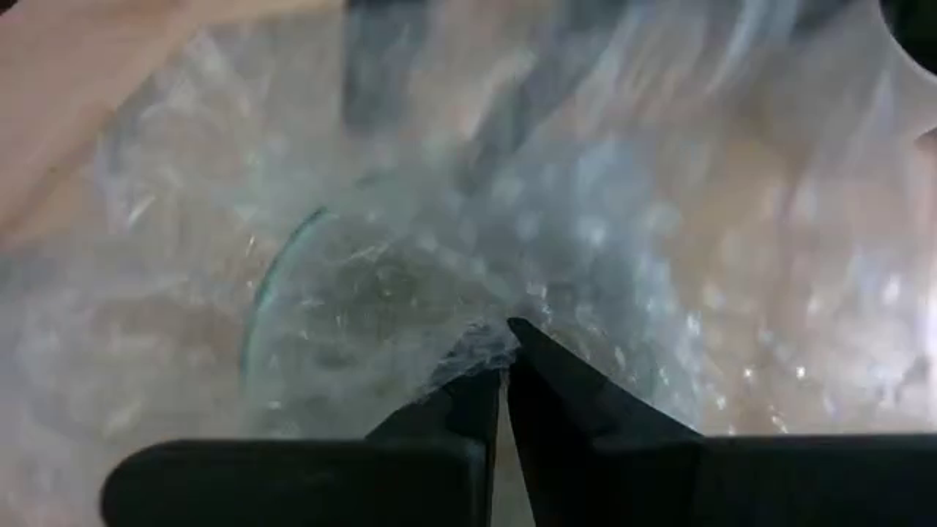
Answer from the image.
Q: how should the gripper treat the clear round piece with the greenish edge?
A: Gently, as if it's fragile
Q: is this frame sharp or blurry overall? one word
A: Blurry
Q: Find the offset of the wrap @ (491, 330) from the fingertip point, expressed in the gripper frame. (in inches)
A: left 0.2 in, up 0.4 in, back 0.4 in
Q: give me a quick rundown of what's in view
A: A black two-finger gripper comes in from the bottom, with its tips against some clear, crinkled plastic. A round, clear piece with a greenish edge shows in the middle of the plastic. The background is mostly tan and out of focus, with a couple of dark blurry shapes at the top.
